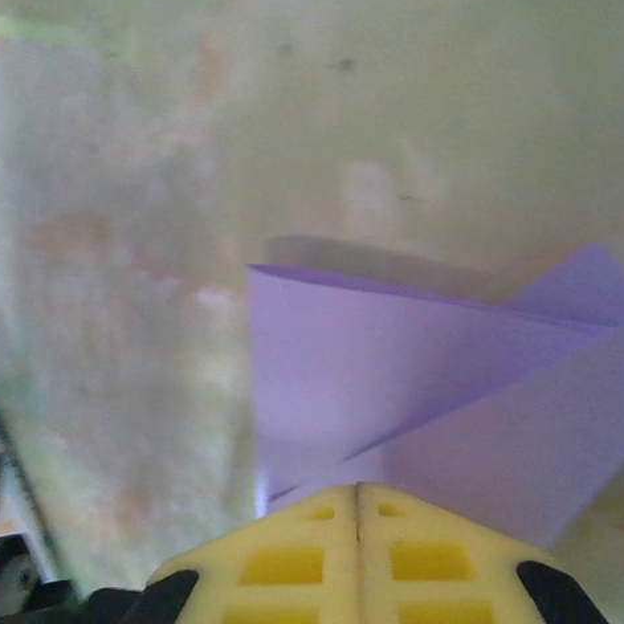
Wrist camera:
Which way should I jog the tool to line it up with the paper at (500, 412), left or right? right
